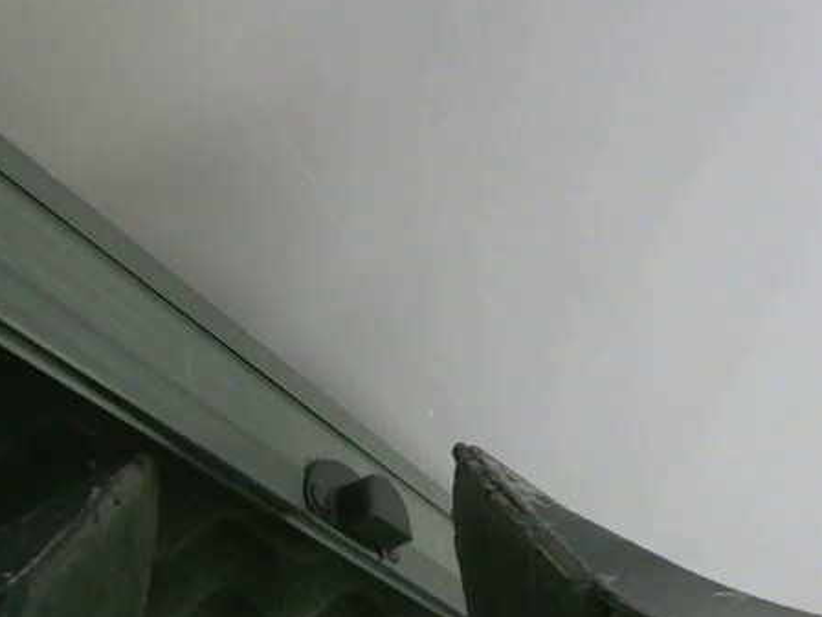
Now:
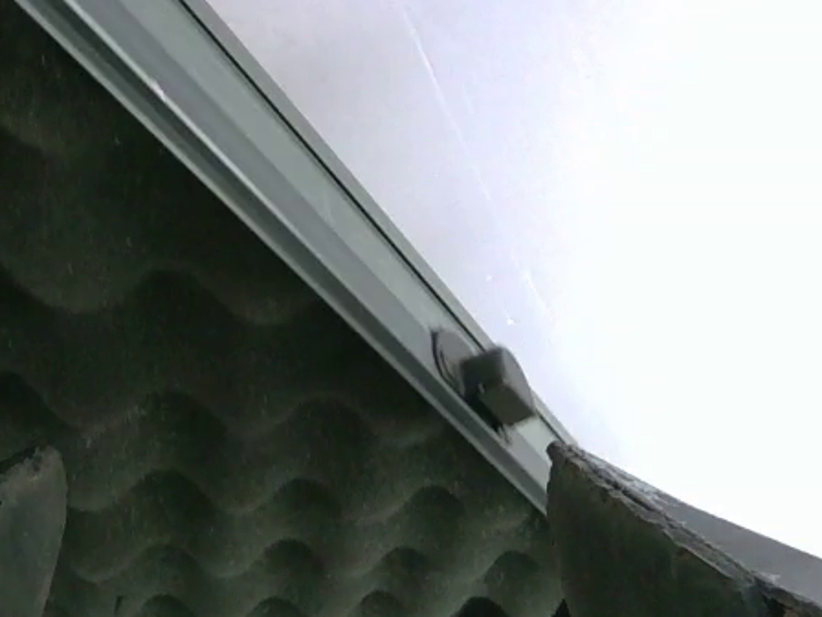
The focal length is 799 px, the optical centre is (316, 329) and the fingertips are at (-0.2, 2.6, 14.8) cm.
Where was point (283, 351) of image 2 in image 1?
[175, 484]
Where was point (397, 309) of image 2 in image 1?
[258, 449]
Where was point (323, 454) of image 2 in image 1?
[239, 568]
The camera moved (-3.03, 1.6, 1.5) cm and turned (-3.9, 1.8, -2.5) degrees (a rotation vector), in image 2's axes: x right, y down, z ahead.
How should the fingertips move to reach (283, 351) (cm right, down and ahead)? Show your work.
Match in image 1: (175, 484)
Lens distortion: small
Without the rotation = (175, 484) rotated by (3.9, -1.8, 2.5) degrees = (145, 422)
Disparity in x = 145 - 283 = -138 px
Pixels from centre = 145 - 316 = -171 px
Depth = (focal length * move right - pixels from centre * move ahead) / disparity = (799 * (-3.03) - (-171) * 1.5) / (-138) = (-2420.97 - (-256.5)) / (-138) = -2164.47 / (-138) = 15.7 cm
Right of the camera = (x - centre x) * depth / focal length = (283 - 316) * 15.7 / 799 = -0.6 cm
Down from the camera = (y - centre y) * depth / focal length = (351 - 329) * 15.7 / 799 = 0.4 cm
From the fingertips = (right, down, depth) - fingertips = (-0.6, 0.4, 15.7) - (-0.2, 2.6, 14.8) = (-0.4, -2.2, 0.9) cm
Between the fingers? no
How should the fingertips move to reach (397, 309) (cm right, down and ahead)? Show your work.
Match in image 1: (258, 449)
Lens distortion: small
Without the rotation = (258, 449) rotated by (3.9, -1.8, 2.5) degrees = (229, 391)
Disparity in x = 229 - 397 = -168 px
Pixels from centre = 229 - 316 = -87 px
Depth = (focal length * move right - pixels from centre * move ahead) / disparity = (799 * (-3.03) - (-87) * 1.5) / (-168) = (-2420.97 - (-130.5)) / (-168) = -2290.47 / (-168) = 13.6 cm
Right of the camera = (x - centre x) * depth / focal length = (397 - 316) * 13.6 / 799 = 1.4 cm
Down from the camera = (y - centre y) * depth / focal length = (309 - 329) * 13.6 / 799 = -0.3 cm
From the fingertips = (right, down, depth) - fingertips = (1.4, -0.3, 13.6) - (-0.2, 2.6, 14.8) = (1.6, -2.9, -1.2) cm
Between the fingers? no
